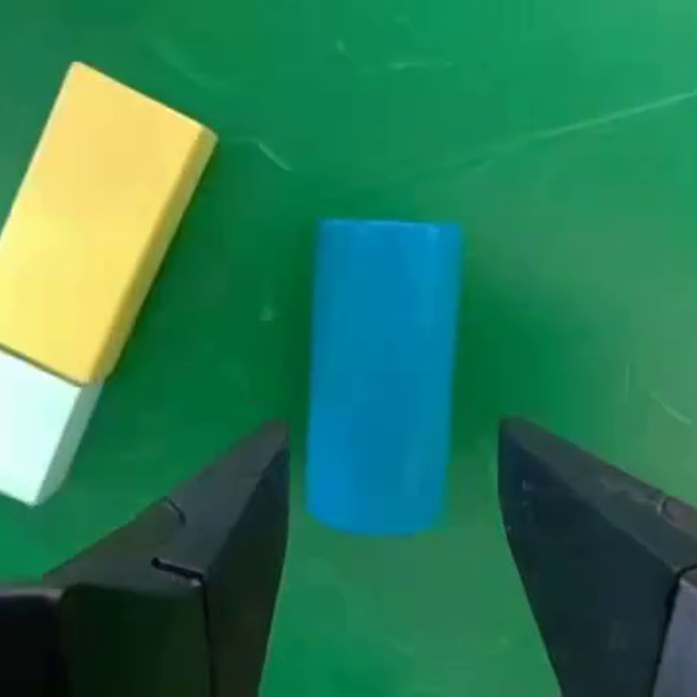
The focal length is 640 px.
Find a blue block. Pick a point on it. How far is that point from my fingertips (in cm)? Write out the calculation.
Where the fingertips would meet: pixel (411, 454), depth ≈ 10.9 cm
Blue block: pixel (388, 262), depth ≈ 12.2 cm
Forward = object depth - fingertip depth = 12.2 - 10.9 = 1.3 cm
Right of the fingertips ≈ -0.3 cm
Down from the fingertips ≈ -3.5 cm
Straight-line distance = √(forward² + right² + down²) = √(1.3² + (-0.3)² + (-3.5)²) = 3.7 cm
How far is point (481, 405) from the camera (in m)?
0.158
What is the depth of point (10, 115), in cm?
14.8
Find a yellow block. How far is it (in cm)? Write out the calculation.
Pixel: (122, 153)
Edges: (28, 357), (146, 98)
Size in pixels = √((146 - 28)² + (357 - 98)²) = 285 px
Actual size ≈ 6.1 cm
Depth = focal length · actual size / size in pixels = 640 · 6.1 / 285 = 13.7 cm
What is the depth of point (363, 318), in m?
0.124
